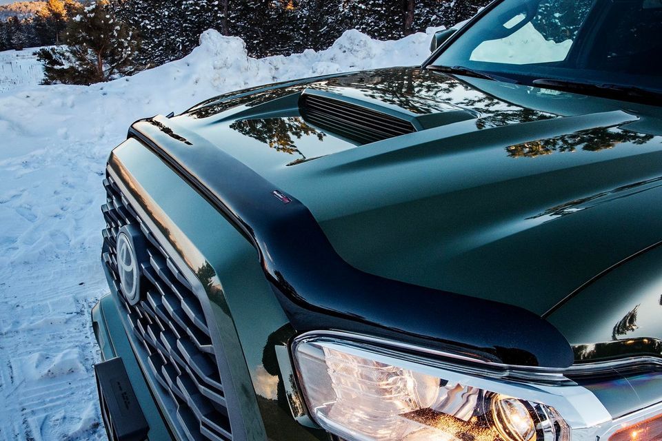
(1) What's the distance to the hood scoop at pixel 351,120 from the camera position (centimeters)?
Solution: 282.7 centimeters from the camera.
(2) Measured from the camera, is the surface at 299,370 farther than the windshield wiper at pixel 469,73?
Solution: no
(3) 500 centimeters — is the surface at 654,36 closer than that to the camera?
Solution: yes
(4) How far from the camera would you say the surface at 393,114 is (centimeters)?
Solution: Somewhere near 273.8 centimeters.
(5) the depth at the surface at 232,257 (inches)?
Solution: Somewhere near 83.3 inches.
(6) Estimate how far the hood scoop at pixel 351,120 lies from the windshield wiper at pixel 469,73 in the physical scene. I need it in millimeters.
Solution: Just about 779 millimeters.
